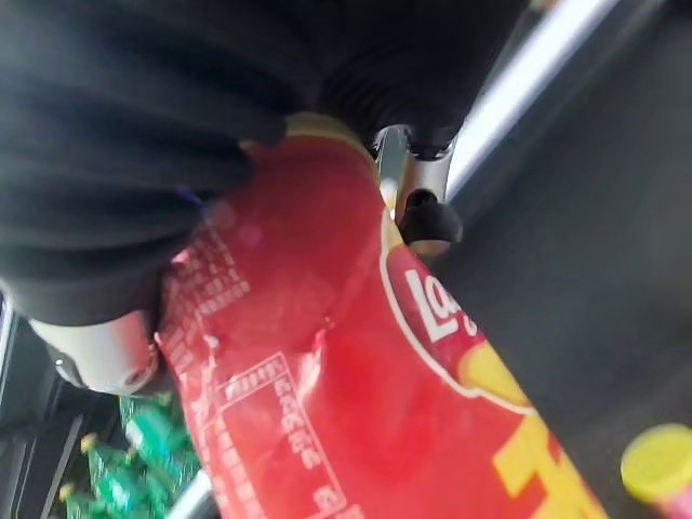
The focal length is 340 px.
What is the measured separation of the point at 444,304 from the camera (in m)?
0.069

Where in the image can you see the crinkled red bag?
(324,358)

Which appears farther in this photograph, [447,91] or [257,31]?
[447,91]

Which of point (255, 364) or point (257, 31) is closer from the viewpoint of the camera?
point (257, 31)

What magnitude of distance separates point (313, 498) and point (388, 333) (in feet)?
0.106

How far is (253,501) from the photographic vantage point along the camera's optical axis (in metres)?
0.064

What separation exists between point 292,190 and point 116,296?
0.133 ft

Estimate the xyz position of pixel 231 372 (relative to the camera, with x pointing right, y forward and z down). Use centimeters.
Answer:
(-1.9, 6.9, 1.9)

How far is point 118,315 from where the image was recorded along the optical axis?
0.069 m

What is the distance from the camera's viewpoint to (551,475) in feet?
0.206

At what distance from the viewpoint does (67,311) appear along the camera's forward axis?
2.51 inches

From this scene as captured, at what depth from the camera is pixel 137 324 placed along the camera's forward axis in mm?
74

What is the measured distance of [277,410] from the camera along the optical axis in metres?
0.065

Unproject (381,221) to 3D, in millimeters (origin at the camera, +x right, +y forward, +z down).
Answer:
(11, 71, -12)

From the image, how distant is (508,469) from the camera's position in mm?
61

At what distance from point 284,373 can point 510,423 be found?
0.043m
